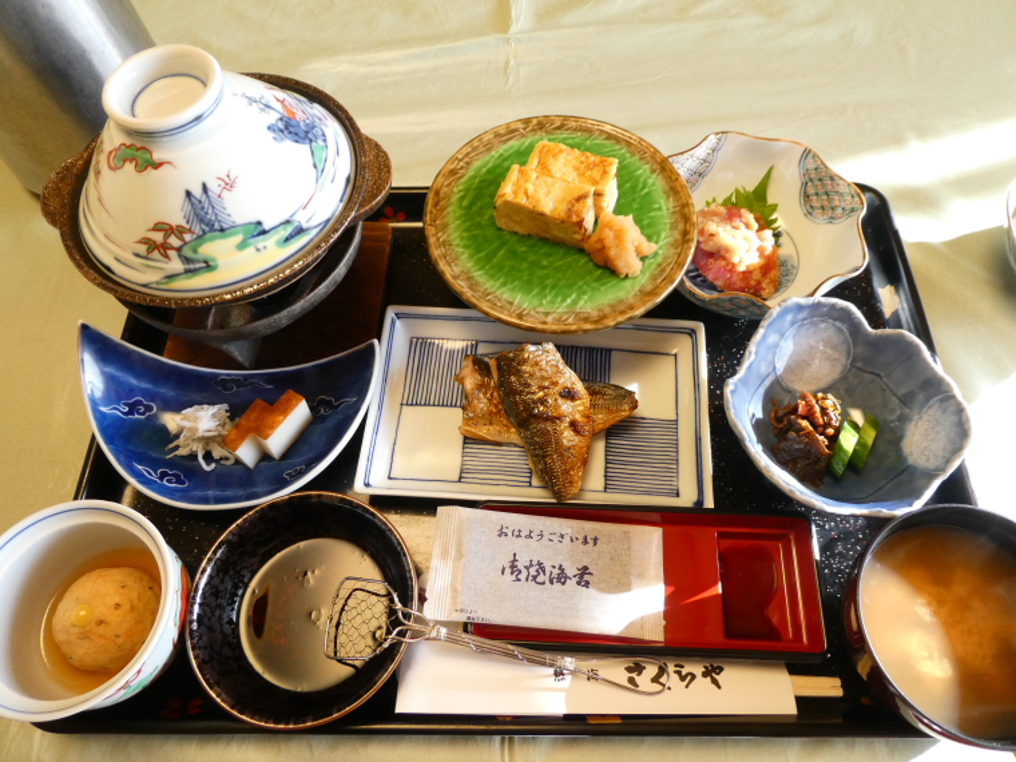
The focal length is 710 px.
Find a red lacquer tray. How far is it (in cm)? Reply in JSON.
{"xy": [714, 587], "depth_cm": 36.8}
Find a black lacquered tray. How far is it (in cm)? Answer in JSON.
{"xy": [726, 480], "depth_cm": 40.6}
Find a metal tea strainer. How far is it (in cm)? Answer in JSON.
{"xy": [395, 622], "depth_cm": 34.9}
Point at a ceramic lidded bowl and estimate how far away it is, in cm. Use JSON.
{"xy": [211, 182], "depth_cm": 33.9}
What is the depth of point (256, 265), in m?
0.35
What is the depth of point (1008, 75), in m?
0.58
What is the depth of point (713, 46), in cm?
60.3
